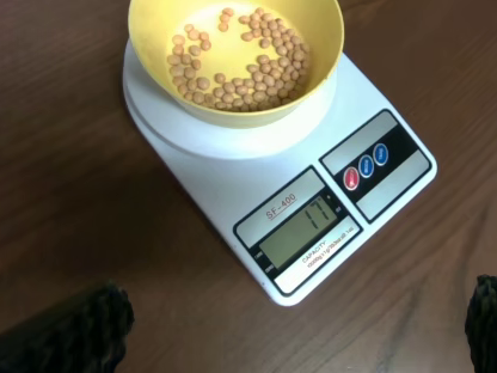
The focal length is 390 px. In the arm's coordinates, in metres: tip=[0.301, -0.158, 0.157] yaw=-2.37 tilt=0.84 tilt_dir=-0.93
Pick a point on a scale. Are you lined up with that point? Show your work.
Scale: pixel (312, 202)
Where the gripper would land, going straight down: (264, 314)
Error right in the image ≈ 0.027 m
Error up in the image ≈ 0.069 m
Image right, in the arm's axes = (cos(yaw), sin(yaw)) = (cos(-2.37), sin(-2.37)) = (-0.717, -0.697)
Image up, in the arm's axes = (-sin(yaw), cos(yaw)) = (0.697, -0.717)
Move = error right × image right + error up × image up = 0.027 × (-0.717, -0.697) + 0.069 × (0.697, -0.717) = (0.029, -0.068) m
Target = tip + move = (0.301, -0.158) + (0.029, -0.068) = (0.330, -0.226) m
Distance to move = √(0.029² + (-0.068)²) = 0.074 m
Lined up (within 0.02 m)? 0.074 ≥ 0.02, so no
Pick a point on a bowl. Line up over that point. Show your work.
Bowl: pixel (235, 24)
Where the gripper would land, going straight down: (264, 314)
Error right in the image ≈ -0.030 m
Error up in the image ≈ 0.184 m
Image right, in the arm's axes = (cos(yaw), sin(yaw)) = (cos(-2.37), sin(-2.37)) = (-0.717, -0.697)
Image up, in the arm's axes = (-sin(yaw), cos(yaw)) = (0.697, -0.717)
Move = error right × image right + error up × image up = -0.030 × (-0.717, -0.697) + 0.184 × (0.697, -0.717) = (0.150, -0.111) m
Target = tip + move = (0.301, -0.158) + (0.150, -0.111) = (0.451, -0.269) m
Distance to move = √(0.150² + (-0.111)²) = 0.187 m
Lined up already (within 0.02 m)? 0.187 ≥ 0.02, so no
